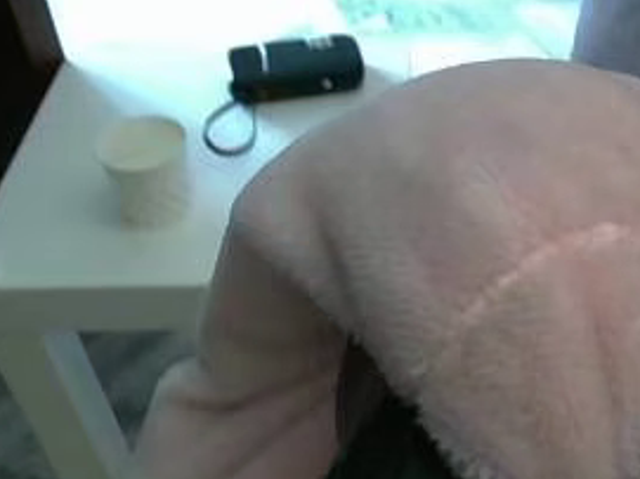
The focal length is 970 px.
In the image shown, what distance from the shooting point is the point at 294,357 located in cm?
10.7

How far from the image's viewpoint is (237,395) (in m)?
0.115

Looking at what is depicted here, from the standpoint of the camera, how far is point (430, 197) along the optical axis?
6.6 centimetres

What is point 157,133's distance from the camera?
0.813m

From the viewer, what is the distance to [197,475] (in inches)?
4.57

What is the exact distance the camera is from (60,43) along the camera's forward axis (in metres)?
1.009

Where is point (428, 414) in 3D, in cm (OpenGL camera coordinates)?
(0.7, -1.1, -6.0)

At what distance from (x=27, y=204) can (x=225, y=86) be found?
218mm

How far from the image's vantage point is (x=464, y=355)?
0.059 metres

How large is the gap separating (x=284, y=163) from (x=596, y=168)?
29mm

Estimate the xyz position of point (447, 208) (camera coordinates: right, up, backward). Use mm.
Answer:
(9, 2, -64)

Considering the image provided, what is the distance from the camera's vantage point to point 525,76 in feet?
0.251

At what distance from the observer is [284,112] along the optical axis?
0.906m

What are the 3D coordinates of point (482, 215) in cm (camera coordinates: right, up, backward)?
(1.1, 0.2, -6.3)

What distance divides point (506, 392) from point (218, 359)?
6.2 centimetres
